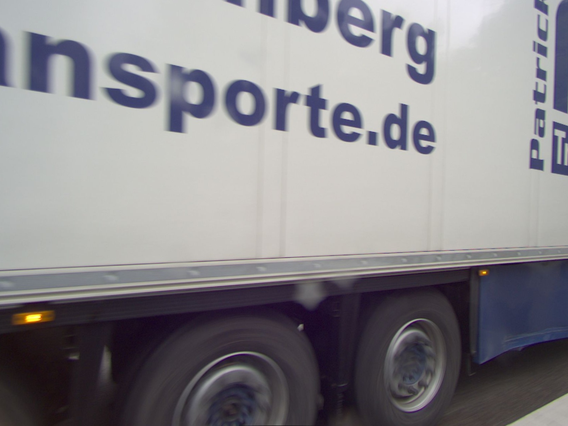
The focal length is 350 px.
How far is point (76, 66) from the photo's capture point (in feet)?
4.28

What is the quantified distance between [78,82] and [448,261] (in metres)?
2.23

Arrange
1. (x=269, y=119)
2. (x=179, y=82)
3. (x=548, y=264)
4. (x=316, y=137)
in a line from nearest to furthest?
1. (x=179, y=82)
2. (x=269, y=119)
3. (x=316, y=137)
4. (x=548, y=264)

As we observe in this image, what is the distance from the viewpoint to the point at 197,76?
1351mm

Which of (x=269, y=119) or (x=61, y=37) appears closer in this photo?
(x=61, y=37)

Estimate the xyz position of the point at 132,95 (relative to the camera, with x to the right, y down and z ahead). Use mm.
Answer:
(-590, -440, 1356)

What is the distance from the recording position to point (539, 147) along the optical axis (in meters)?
2.93

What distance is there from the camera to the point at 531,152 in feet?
9.42

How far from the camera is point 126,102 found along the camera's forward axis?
4.32 feet

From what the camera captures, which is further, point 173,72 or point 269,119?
point 269,119

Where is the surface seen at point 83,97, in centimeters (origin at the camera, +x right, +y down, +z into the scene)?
(-74, -41, 128)

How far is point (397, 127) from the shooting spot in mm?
2104

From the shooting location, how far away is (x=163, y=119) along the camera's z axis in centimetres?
130

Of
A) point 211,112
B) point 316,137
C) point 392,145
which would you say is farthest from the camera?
point 392,145

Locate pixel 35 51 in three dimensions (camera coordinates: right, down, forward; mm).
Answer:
(-870, -545, 1217)

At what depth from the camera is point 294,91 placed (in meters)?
1.73

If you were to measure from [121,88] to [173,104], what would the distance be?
192mm

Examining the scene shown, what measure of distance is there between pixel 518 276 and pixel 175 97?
2819mm

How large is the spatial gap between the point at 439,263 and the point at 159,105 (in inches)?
77.2

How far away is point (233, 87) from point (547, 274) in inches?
122

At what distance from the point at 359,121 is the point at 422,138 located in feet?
1.74

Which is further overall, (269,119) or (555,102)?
(555,102)

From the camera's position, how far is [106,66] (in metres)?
1.24
